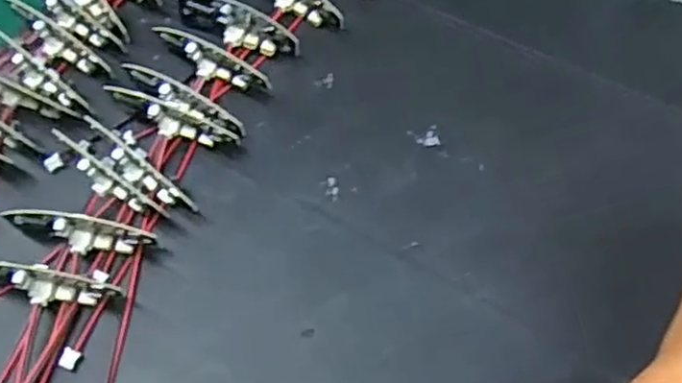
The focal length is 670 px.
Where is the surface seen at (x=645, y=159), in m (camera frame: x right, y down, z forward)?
(0.134, -0.014, 0.297)

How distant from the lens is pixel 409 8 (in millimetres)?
343

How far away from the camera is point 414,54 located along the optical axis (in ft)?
1.081

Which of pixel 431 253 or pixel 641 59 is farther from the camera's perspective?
pixel 641 59

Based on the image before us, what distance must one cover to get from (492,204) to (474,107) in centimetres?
5.2

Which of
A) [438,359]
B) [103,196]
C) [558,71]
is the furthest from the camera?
[558,71]

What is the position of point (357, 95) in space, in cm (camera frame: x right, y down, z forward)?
(0.8, -4.6, 31.9)

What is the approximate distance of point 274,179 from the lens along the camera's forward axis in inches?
11.74

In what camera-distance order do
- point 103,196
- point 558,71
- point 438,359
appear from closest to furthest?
point 438,359
point 103,196
point 558,71

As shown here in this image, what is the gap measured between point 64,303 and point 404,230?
0.466 ft

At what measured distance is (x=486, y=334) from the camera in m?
0.258

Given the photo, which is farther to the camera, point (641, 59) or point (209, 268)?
point (641, 59)

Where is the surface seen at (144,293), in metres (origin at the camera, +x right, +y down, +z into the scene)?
(-0.081, 0.042, 0.272)

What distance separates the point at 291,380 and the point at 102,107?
6.34 inches

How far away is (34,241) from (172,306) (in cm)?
7.2

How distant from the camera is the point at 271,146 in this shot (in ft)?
1.005

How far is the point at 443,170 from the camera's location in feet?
0.983

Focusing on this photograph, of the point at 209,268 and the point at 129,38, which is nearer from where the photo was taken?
the point at 209,268

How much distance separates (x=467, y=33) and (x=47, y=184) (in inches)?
8.38

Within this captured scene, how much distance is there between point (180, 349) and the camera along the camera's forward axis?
10.31 inches

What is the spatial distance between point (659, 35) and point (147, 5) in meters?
0.258

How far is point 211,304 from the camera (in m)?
0.271

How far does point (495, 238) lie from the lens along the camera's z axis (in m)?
0.281
